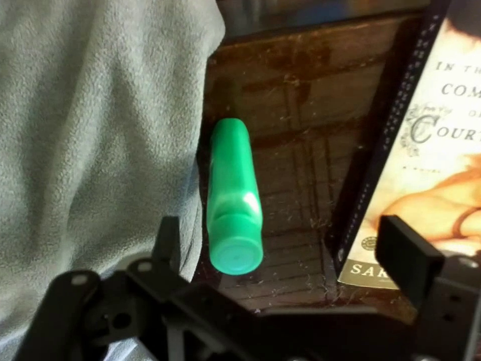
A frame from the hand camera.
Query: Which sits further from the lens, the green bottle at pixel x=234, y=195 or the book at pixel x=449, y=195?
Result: The book is the farther one.
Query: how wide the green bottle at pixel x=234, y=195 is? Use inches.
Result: My estimate is 0.9 inches.
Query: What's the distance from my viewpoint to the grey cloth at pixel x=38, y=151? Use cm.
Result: 18.6 centimeters.
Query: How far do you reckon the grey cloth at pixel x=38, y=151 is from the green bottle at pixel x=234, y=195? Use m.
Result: Looks like 0.103 meters.
